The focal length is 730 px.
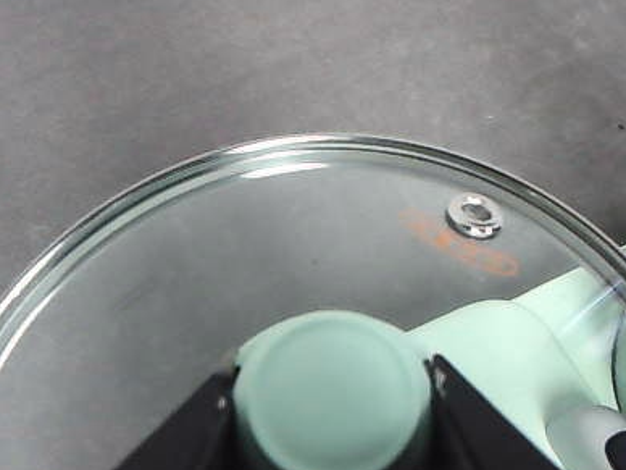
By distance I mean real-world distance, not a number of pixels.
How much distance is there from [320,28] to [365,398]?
1.462ft

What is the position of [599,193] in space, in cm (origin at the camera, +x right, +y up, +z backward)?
(17.8, 2.6, -45.2)

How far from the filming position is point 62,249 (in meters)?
0.166

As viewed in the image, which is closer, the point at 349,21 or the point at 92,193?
the point at 92,193

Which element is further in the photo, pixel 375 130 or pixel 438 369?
pixel 375 130

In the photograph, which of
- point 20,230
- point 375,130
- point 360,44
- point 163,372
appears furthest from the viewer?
point 360,44

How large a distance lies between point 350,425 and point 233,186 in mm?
84

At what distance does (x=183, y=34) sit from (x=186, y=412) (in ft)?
1.477

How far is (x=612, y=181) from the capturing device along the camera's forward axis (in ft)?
1.496

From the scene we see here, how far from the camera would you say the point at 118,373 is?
16.0 cm

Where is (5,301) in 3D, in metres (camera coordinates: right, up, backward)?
(-0.066, -0.014, -0.161)

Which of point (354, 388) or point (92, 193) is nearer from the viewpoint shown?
point (354, 388)

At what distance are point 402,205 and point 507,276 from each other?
1.14 inches

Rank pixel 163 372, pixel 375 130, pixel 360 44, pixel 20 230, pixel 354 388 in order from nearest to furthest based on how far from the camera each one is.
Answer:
pixel 354 388
pixel 163 372
pixel 20 230
pixel 375 130
pixel 360 44

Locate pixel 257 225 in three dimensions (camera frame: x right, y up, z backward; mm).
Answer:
(-13, 2, -172)

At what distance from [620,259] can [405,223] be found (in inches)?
1.93

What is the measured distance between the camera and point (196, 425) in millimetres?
98

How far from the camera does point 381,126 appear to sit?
1.564 ft

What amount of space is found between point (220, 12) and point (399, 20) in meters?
0.129

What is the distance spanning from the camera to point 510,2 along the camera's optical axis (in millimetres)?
526

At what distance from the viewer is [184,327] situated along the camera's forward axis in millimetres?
164

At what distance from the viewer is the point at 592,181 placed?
0.456m

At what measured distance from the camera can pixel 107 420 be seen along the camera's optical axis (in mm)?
157
